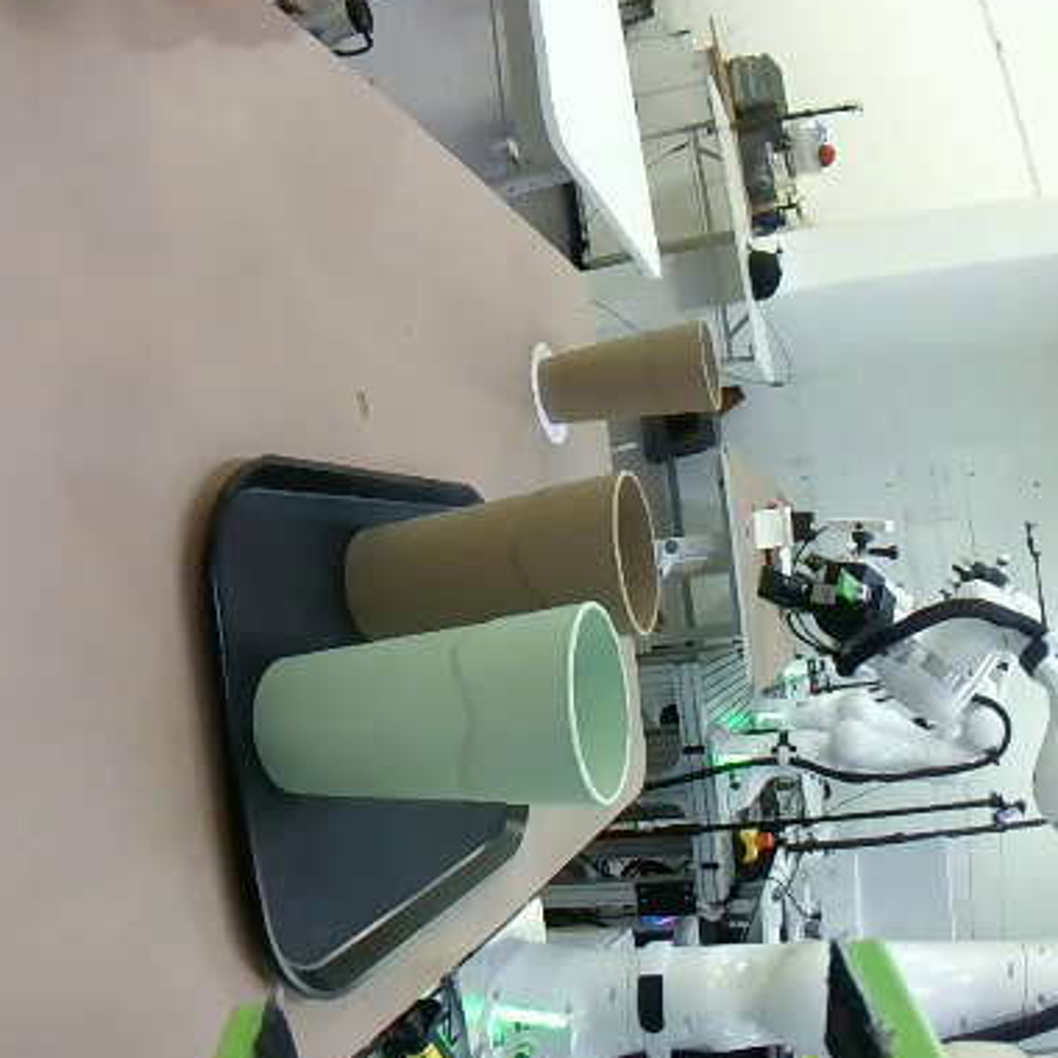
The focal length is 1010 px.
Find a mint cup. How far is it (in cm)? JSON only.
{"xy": [444, 714], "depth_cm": 39.8}
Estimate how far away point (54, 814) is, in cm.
32.0
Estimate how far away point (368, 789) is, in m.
0.433
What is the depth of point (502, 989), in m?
0.992
